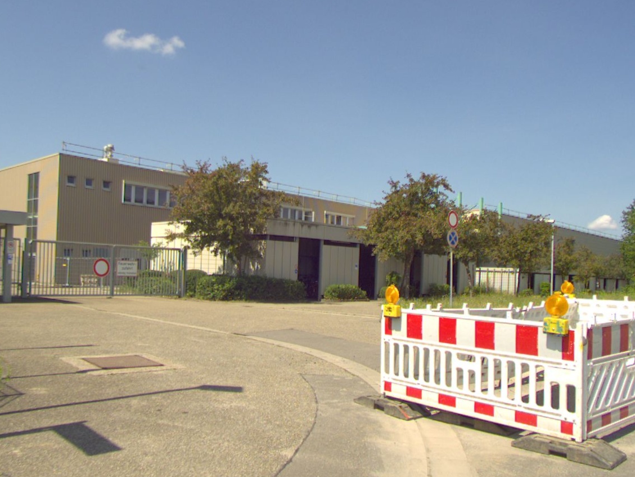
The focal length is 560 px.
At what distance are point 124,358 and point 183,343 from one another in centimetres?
209

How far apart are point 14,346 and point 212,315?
23.8 ft

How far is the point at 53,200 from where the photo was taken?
37.6 m

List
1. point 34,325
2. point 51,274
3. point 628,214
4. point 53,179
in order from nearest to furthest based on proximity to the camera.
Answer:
1. point 34,325
2. point 51,274
3. point 53,179
4. point 628,214

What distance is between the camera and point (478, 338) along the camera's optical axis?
554 cm

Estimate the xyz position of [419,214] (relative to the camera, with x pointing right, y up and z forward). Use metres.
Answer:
(4.45, 0.98, 25.32)

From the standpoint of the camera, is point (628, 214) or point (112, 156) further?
point (628, 214)

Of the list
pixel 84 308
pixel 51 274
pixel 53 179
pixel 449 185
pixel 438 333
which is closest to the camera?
pixel 438 333

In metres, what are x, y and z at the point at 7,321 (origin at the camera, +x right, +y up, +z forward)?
(-6.73, -1.71, 11.46)

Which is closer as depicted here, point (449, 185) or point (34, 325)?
point (34, 325)

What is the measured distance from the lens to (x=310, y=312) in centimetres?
1745

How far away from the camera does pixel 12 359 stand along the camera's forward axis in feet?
22.8

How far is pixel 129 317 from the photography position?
1377cm

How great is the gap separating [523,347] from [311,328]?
310 inches

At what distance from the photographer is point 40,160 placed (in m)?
39.3

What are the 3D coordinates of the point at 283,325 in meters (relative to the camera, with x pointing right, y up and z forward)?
(-0.83, -2.01, 13.27)

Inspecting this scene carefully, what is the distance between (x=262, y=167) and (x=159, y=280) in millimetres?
7399

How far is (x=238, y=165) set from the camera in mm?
22682

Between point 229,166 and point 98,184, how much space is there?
2188 centimetres

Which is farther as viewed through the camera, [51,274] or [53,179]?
[53,179]

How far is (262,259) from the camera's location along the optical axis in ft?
82.3

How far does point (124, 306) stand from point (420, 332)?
13542mm

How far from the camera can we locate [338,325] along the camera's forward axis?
532 inches
